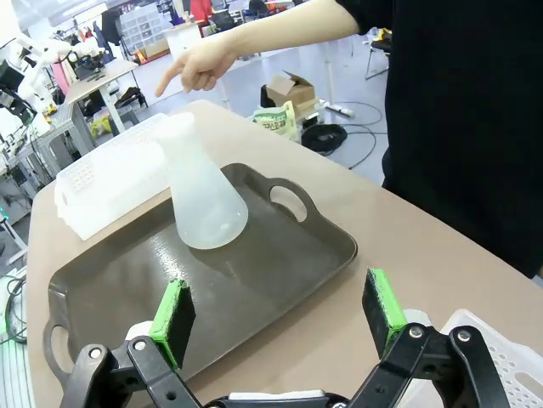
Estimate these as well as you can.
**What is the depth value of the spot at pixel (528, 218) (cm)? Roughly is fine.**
30 cm.

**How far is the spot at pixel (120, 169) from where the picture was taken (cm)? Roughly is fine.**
66 cm.

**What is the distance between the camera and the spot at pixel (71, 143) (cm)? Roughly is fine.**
237 cm.

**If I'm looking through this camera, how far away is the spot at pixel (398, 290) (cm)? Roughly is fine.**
31 cm.

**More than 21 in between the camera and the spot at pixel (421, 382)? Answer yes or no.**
No.

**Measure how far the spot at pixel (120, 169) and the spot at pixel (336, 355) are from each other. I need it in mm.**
614 mm.

